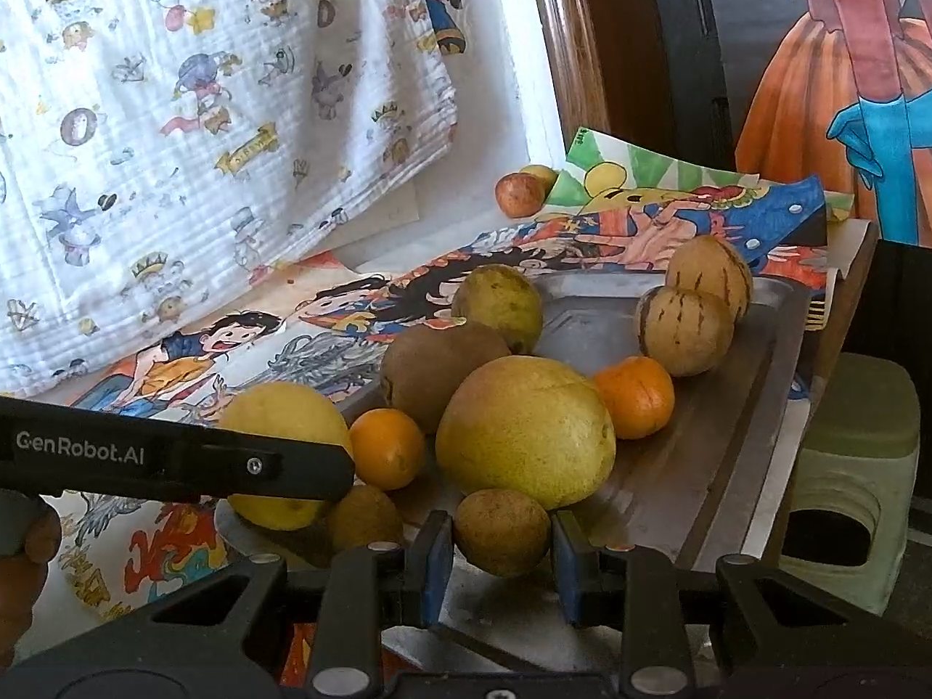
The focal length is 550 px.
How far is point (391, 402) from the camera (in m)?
0.236
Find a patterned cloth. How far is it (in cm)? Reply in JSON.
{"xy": [158, 95], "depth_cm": 35.7}
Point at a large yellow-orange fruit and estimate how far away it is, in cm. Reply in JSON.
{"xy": [525, 422], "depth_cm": 16.5}
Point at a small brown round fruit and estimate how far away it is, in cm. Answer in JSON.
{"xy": [501, 528], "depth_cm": 12.8}
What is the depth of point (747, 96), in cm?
68.5
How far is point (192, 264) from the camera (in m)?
0.431
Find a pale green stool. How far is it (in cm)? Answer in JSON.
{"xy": [859, 449], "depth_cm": 56.9}
